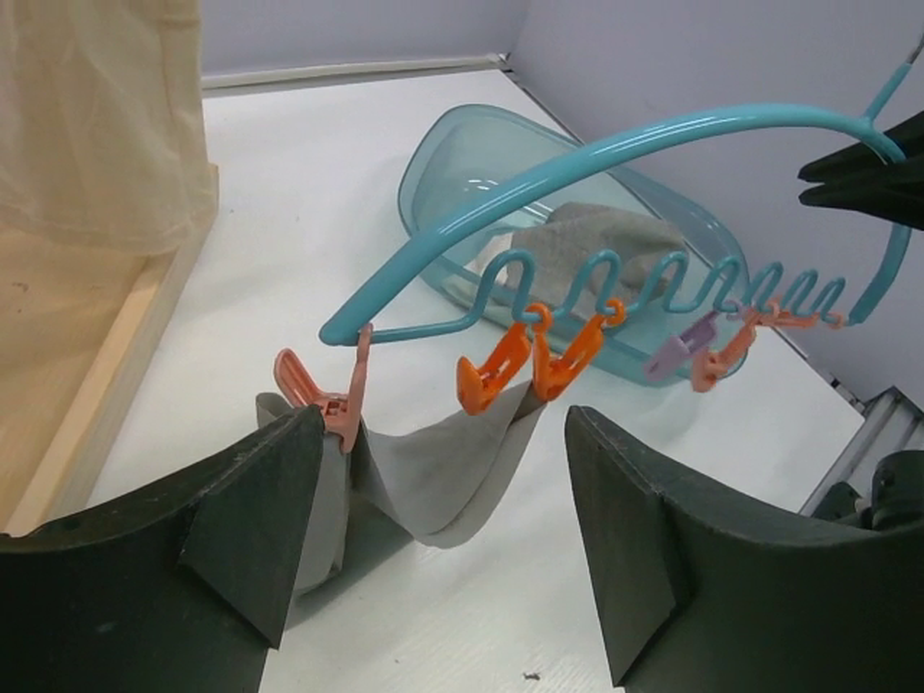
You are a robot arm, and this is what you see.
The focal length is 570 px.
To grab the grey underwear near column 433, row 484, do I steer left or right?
left
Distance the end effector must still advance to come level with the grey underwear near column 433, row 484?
4.7 centimeters
